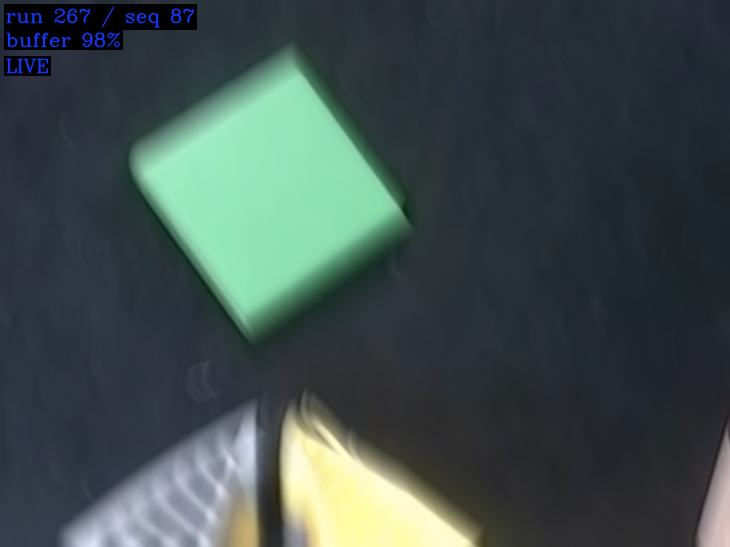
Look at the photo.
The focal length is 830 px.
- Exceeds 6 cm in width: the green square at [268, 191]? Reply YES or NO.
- NO
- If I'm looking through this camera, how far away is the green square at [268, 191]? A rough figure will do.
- About 14 cm
